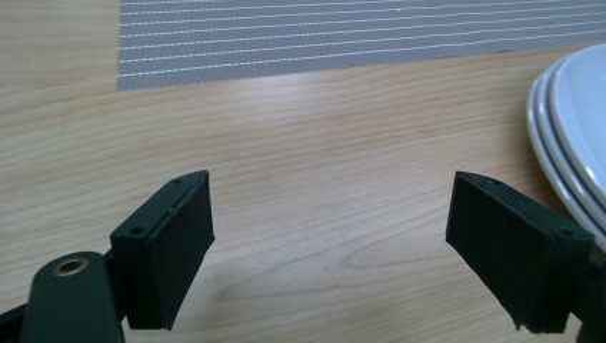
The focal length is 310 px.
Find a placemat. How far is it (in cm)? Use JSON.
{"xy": [343, 36], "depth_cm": 22.0}
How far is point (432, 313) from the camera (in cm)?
12.3
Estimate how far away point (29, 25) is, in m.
0.187
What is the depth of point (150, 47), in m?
0.191
